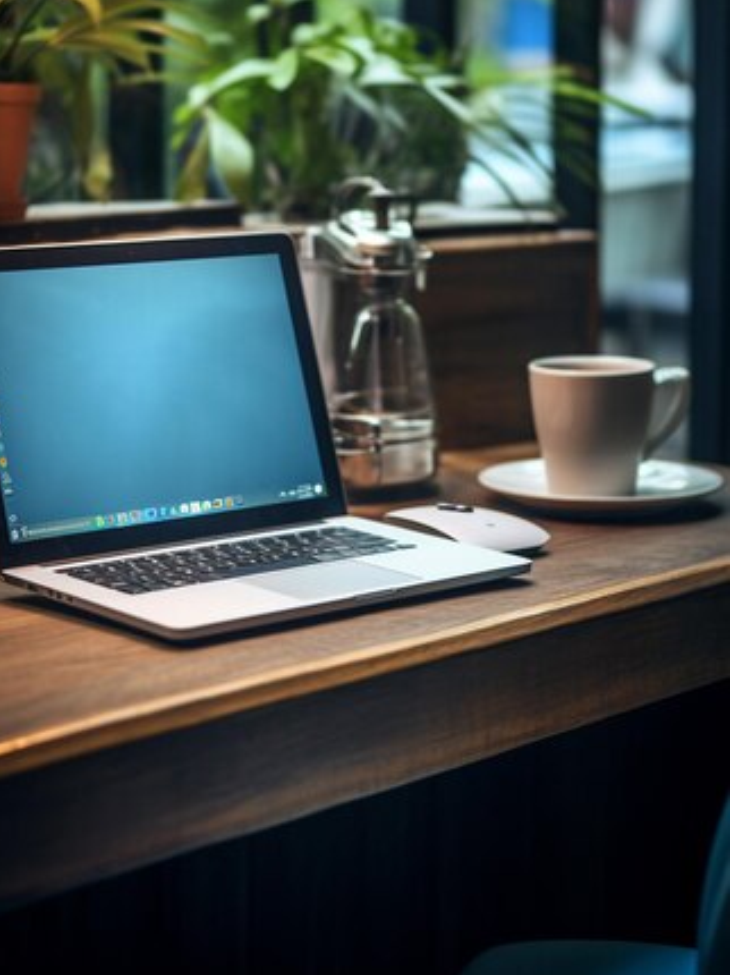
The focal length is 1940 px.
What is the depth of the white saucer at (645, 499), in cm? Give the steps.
Opposite edges: (479, 485), (722, 489)
Physical size ≈ 24.8 cm
Apparent size = √((722 − 479)² + (489 − 485)²) = 243 px
Depth = focal length × physical size ÷ apparent size = 1940 × 24.8 ÷ 243 = 198.0 cm
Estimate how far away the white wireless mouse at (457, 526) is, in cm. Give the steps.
Opposite edges: (394, 509), (548, 545)
Physical size ≈ 14.3 cm
Apparent size = √((548 − 394)² + (545 − 509)²) = 158 px
Depth = focal length × physical size ÷ apparent size = 1940 × 14.3 ÷ 158 = 175.6 cm
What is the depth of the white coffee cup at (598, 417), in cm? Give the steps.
Opposite edges: (530, 400), (688, 400)
Physical size ≈ 15.6 cm
Apparent size = 688 − 530 = 158 px
Depth = focal length × physical size ÷ apparent size = 1940 × 15.6 ÷ 158 = 191.5 cm
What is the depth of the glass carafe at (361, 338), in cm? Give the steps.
Opposite edges: (353, 178), (392, 493)
Physical size ≈ 33.6 cm
Apparent size = √((392 − 353)² + (493 − 178)²) = 317 px
Depth = focal length × physical size ÷ apparent size = 1940 × 33.6 ÷ 317 = 205.6 cm
